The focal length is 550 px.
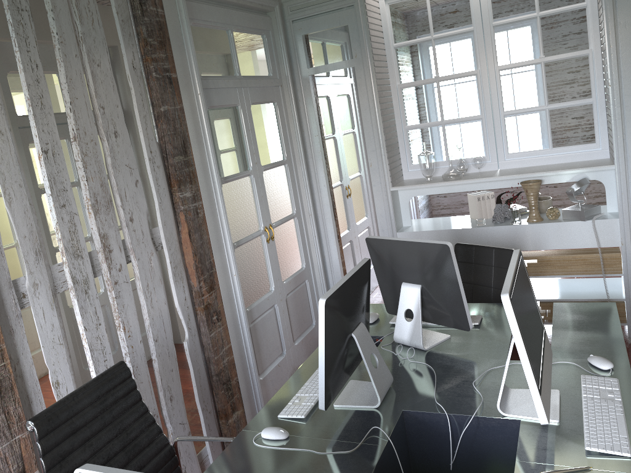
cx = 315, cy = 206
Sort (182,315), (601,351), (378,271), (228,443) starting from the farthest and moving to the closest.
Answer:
(228,443) → (182,315) → (378,271) → (601,351)

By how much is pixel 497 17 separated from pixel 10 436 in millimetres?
3752

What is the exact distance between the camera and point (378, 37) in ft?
13.5

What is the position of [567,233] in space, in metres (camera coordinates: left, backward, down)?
(-1.69, -3.66, 0.19)

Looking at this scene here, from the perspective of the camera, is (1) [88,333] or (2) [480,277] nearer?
(1) [88,333]

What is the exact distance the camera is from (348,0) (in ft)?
12.8

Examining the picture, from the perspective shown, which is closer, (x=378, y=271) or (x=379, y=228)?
(x=378, y=271)

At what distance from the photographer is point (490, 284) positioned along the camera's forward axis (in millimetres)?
3141

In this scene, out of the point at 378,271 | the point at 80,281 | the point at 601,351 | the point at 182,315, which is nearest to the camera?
the point at 601,351

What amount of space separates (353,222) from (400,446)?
336 cm

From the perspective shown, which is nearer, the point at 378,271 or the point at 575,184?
the point at 378,271

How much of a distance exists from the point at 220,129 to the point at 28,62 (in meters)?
1.32

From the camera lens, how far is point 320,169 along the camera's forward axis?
4291mm

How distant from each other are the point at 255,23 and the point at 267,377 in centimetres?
242

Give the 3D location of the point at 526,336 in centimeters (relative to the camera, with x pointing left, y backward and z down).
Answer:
(-64, -166, 40)

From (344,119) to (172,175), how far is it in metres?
2.69

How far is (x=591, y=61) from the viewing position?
12.1ft

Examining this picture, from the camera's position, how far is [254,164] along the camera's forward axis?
3674 mm

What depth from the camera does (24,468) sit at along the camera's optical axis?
198 cm

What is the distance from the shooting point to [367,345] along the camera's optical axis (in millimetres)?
2052

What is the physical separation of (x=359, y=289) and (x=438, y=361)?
519mm

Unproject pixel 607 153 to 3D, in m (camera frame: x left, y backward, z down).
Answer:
(-2.01, -3.75, -0.36)

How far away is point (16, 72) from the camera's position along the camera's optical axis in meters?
3.82
